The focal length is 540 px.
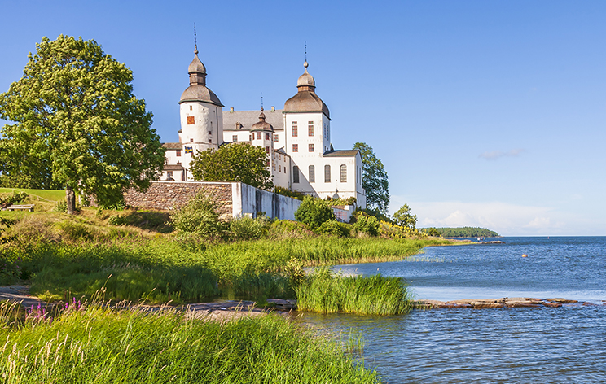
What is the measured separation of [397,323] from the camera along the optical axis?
12156mm

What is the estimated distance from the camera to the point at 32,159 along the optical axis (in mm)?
28875

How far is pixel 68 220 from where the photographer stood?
25.3 meters

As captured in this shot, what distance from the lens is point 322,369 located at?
616 cm

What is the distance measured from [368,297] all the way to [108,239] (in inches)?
583

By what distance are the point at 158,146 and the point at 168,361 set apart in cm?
2777

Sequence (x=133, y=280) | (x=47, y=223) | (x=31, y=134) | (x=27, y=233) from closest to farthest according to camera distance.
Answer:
(x=133, y=280)
(x=27, y=233)
(x=47, y=223)
(x=31, y=134)

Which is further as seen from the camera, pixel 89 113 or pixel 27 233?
pixel 89 113

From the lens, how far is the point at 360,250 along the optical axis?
33500 mm

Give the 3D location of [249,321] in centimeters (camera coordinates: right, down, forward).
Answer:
(-77, 187, 771)

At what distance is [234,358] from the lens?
575 centimetres

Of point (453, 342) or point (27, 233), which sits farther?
point (27, 233)

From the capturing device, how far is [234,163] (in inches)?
2021

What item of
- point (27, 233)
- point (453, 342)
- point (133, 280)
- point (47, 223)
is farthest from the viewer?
point (47, 223)

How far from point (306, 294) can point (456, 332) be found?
12.5 ft

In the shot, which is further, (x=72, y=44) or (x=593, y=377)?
(x=72, y=44)

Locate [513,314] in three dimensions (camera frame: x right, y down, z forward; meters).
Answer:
(5.49, 3.19, 13.95)

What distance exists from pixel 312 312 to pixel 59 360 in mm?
9349

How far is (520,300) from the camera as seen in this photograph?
1566 cm

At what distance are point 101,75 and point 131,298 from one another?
67.5 feet

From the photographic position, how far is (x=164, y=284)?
13.0 m

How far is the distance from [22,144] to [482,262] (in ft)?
98.5

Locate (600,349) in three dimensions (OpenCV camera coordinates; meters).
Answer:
(5.65, 2.99, 10.16)
